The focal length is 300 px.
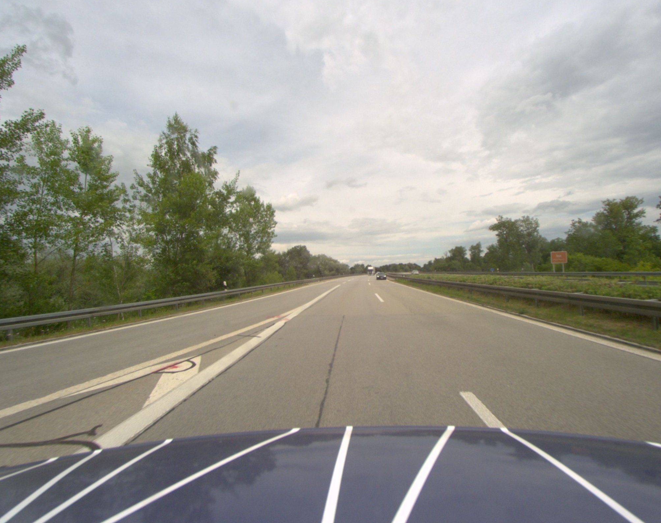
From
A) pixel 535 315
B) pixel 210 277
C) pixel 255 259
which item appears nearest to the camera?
pixel 535 315

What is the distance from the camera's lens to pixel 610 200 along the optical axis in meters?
71.3

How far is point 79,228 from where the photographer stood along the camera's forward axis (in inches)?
564

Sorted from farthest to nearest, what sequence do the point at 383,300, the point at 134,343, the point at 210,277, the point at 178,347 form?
the point at 210,277, the point at 383,300, the point at 134,343, the point at 178,347

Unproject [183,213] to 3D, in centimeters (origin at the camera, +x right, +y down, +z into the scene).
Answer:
(-855, -274, 1850)

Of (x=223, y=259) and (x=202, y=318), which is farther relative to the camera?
(x=223, y=259)

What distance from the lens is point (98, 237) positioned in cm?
1449

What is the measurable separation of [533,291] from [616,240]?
8169 cm

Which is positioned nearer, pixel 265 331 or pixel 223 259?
pixel 265 331

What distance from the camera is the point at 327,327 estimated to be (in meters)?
8.98

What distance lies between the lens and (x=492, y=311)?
1083 centimetres

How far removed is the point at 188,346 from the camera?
7.47 meters

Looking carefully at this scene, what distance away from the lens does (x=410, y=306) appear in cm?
1311

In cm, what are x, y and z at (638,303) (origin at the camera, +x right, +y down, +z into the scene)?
(691, 93, 625)

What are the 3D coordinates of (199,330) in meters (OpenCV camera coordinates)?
(-4.08, 2.20, 9.66)

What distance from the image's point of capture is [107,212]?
49.2 ft

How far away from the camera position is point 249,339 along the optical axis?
7853 mm

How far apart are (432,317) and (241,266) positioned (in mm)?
17360

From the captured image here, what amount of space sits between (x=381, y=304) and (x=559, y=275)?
86.1 ft

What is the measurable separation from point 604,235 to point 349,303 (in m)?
85.2

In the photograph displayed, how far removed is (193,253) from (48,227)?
9.12 meters

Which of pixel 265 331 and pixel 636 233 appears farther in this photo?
pixel 636 233

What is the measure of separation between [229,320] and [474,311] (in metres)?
9.34
